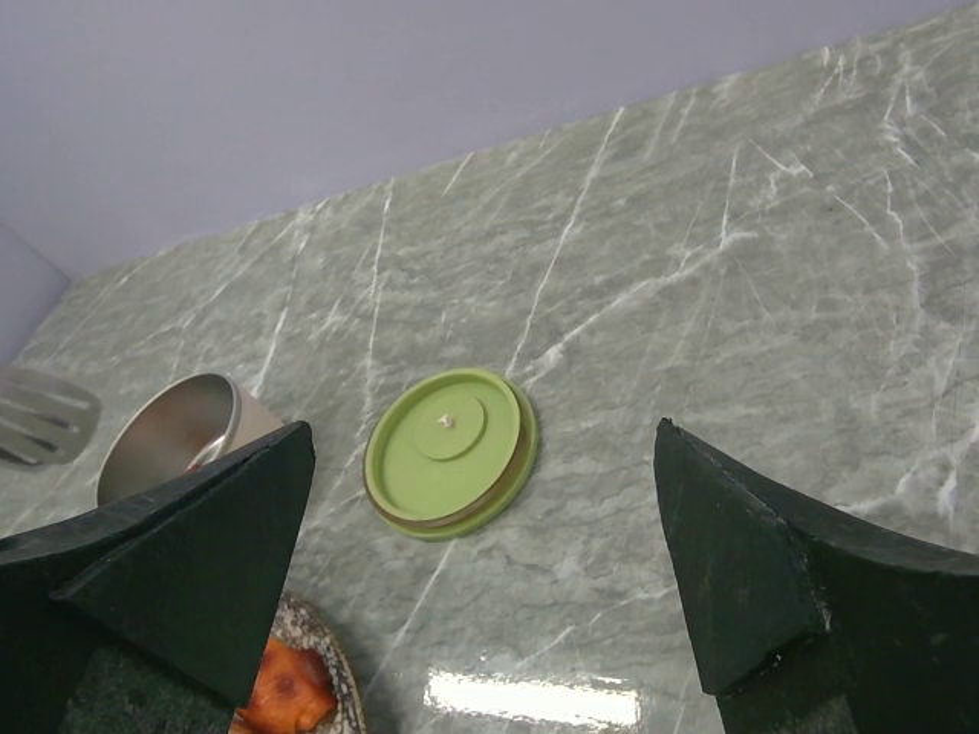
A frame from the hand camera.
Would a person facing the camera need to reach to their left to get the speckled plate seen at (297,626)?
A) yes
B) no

B) no

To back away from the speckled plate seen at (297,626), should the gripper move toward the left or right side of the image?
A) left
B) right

B) right

